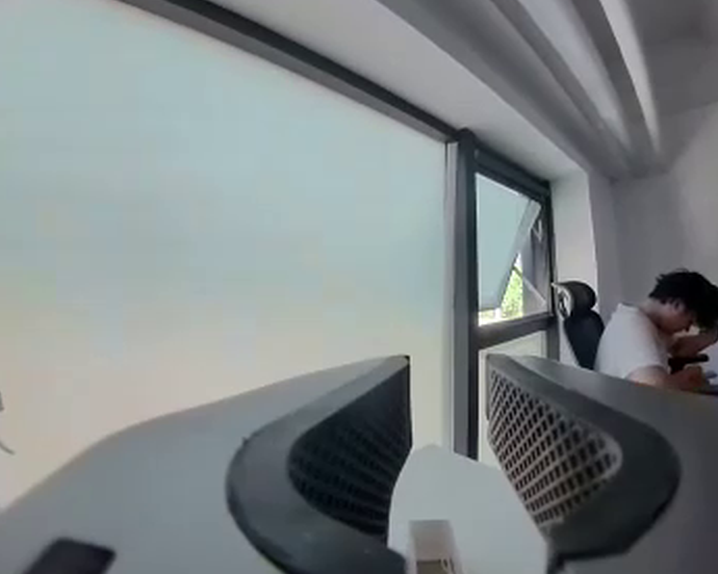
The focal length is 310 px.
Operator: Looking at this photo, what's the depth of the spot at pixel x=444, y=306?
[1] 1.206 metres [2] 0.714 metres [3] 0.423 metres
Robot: 1
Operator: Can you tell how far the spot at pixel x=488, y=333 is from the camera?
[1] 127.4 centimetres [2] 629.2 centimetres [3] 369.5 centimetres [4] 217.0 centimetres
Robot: 1
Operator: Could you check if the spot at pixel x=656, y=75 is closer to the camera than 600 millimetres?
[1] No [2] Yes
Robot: 1
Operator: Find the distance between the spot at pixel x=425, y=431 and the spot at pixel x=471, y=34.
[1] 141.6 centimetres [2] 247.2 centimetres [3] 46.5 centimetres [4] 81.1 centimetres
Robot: 1
